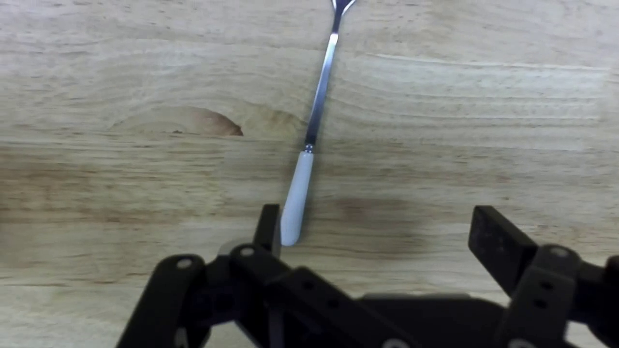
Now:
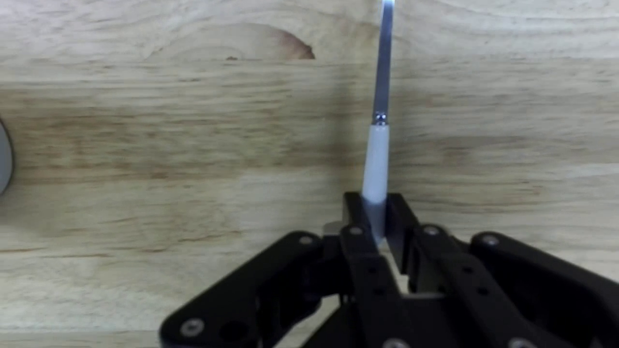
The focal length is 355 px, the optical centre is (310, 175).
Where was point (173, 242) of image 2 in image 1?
[121, 275]
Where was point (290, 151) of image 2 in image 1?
[222, 204]
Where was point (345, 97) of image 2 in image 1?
[266, 165]
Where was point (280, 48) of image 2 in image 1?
[215, 126]
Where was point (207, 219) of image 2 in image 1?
[151, 257]
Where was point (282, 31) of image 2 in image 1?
[217, 114]
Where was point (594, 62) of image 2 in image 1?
[453, 148]
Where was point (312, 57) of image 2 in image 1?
[241, 134]
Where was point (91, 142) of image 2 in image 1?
[58, 190]
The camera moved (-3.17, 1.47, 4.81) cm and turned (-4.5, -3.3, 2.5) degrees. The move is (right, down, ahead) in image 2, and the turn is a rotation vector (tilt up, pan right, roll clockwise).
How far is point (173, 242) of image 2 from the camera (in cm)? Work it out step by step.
In image 1: (121, 275)
Lens distortion: small
Without the rotation = (121, 275) rotated by (4.5, 3.3, -2.5) degrees = (153, 250)
Disparity in x = 153 - 173 = -20 px
Pixels from centre = 153 - 310 = -157 px
Depth = (focal length × move right - pixels from centre × move ahead) / disparity = (355 × (-3.17) - (-157) × 4.81) / (-20) = (-1125.35 - (-755.17)) / (-20) = -370.18 / (-20) = 18.5 cm
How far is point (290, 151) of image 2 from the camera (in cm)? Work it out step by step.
In image 1: (222, 204)
Lens distortion: small
Without the rotation = (222, 204) rotated by (4.5, 3.3, -2.5) degrees = (244, 179)
Disparity in x = 244 - 290 = -46 px
Pixels from centre = 244 - 310 = -66 px
Depth = (focal length × move right - pixels from centre × move ahead) / disparity = (355 × (-3.17) - (-66) × 4.81) / (-46) = (-1125.35 - (-317.46)) / (-46) = -807.89 / (-46) = 17.6 cm
